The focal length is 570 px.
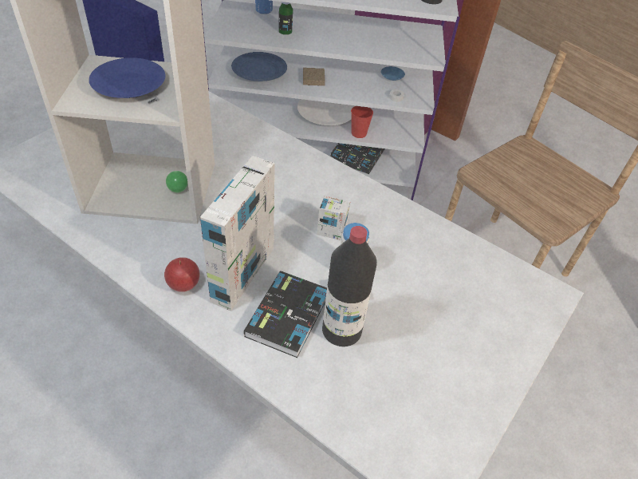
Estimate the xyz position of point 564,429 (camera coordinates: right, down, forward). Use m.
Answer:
(0.813, 0.630, 1.885)

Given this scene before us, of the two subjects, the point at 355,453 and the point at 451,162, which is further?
the point at 451,162

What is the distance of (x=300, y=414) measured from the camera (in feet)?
3.63

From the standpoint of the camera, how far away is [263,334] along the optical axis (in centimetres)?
119.9

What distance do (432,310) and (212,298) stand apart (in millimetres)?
498

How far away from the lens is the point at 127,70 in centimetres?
132.1

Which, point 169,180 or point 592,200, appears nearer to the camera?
point 169,180

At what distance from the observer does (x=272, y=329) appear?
3.970ft

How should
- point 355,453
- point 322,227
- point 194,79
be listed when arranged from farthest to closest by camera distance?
point 322,227, point 194,79, point 355,453

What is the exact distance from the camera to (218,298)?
4.088ft

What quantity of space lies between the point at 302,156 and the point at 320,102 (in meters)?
0.84

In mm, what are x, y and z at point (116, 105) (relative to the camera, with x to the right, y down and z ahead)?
(-440, -291, 1237)

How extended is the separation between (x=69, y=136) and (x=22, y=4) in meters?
0.32

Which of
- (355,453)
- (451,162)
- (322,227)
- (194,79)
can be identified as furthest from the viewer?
(451,162)

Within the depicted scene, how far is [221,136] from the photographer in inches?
66.33

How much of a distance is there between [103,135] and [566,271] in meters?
1.83

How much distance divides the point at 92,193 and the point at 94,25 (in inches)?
56.35

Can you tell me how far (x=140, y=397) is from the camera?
6.106 ft

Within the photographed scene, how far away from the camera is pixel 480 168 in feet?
6.75

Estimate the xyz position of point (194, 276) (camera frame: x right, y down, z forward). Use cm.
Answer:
(-27.4, 8.2, 125.7)

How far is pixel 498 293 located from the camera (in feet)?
4.42

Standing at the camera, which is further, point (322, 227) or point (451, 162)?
point (451, 162)

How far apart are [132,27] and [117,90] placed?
1275 millimetres
